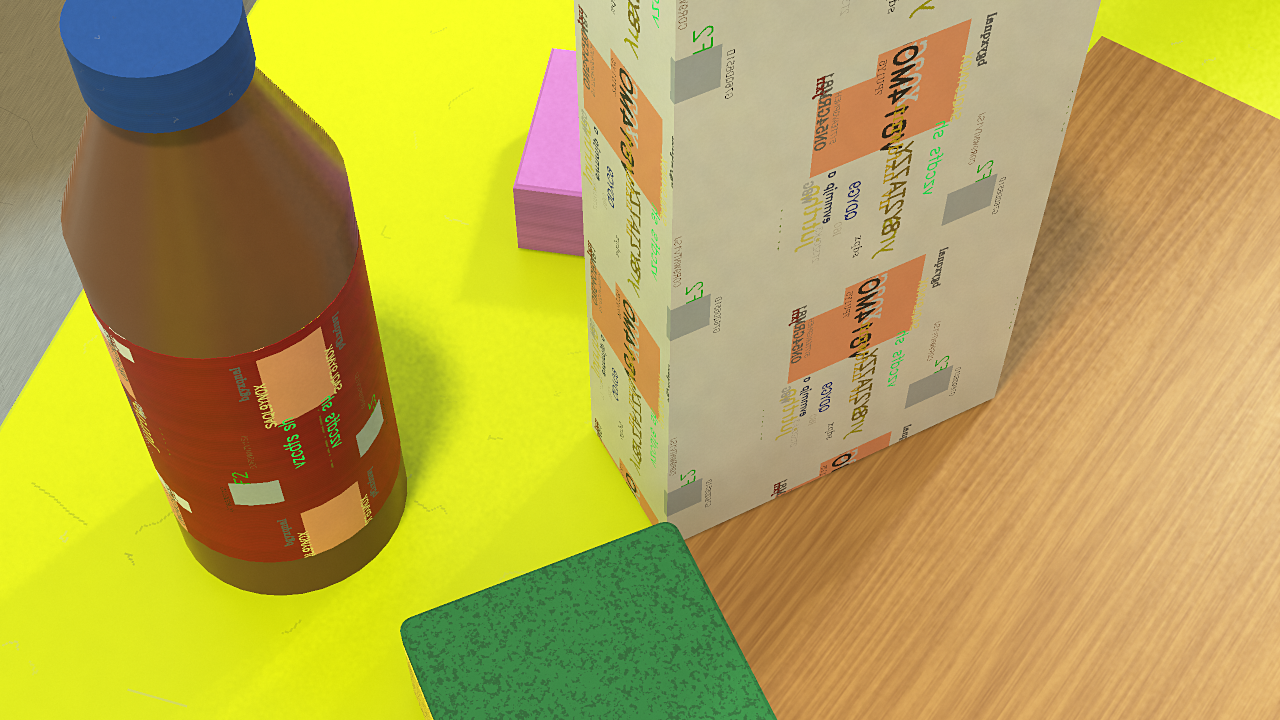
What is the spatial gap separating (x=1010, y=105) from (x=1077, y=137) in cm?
15.0

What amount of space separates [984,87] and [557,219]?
14.5 centimetres

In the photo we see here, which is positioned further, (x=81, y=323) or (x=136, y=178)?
(x=81, y=323)

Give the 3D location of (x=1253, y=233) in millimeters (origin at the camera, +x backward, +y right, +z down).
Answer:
(-472, 157, -32)

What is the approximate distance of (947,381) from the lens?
42.3cm

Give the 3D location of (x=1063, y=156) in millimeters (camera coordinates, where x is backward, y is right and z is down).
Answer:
(-488, 112, -54)

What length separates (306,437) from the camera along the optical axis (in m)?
0.367

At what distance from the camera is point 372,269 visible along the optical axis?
18.38 inches

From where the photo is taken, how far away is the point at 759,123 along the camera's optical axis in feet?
1.036

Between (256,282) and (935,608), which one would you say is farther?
(935,608)

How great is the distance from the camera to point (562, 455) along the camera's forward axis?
43.4 cm

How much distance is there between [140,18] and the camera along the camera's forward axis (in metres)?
0.304

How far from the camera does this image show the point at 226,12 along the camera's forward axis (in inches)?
12.01

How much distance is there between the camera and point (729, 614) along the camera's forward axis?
408mm

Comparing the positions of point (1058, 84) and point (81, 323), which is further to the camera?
point (81, 323)

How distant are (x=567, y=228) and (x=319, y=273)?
130 mm

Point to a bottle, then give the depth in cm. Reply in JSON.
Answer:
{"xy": [231, 294], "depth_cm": 32.7}

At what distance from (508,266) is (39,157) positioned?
1.205 m
